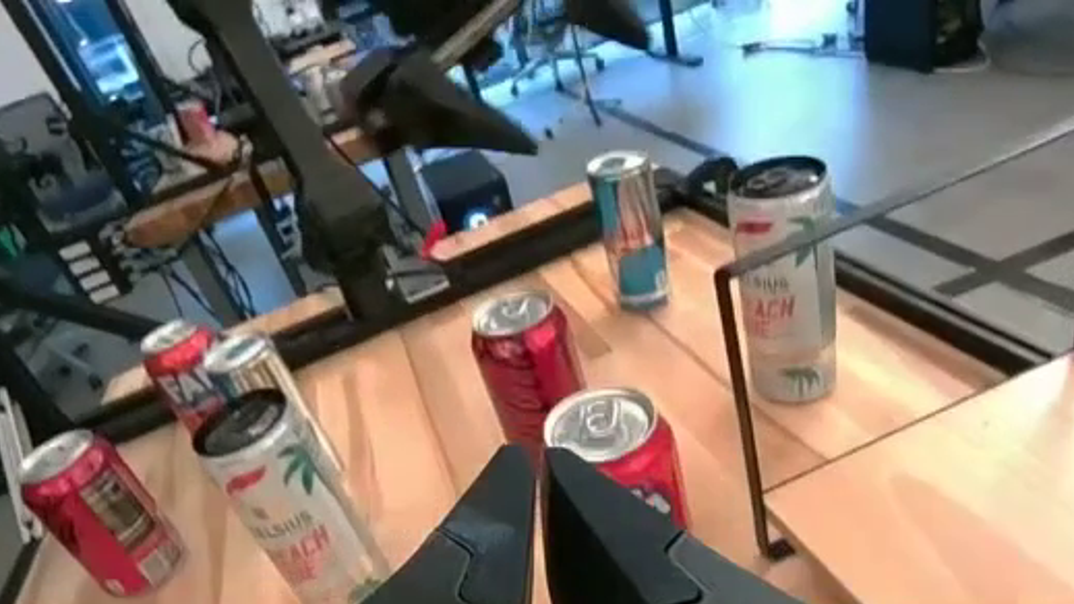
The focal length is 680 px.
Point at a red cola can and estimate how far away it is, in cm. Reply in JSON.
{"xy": [90, 503], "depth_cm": 46.5}
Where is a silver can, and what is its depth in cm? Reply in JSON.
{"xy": [303, 520], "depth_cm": 36.8}
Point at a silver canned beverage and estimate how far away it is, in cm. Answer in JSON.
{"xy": [619, 172], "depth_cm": 54.6}
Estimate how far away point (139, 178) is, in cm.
202.9
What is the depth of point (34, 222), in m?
1.944
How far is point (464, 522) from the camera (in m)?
0.077
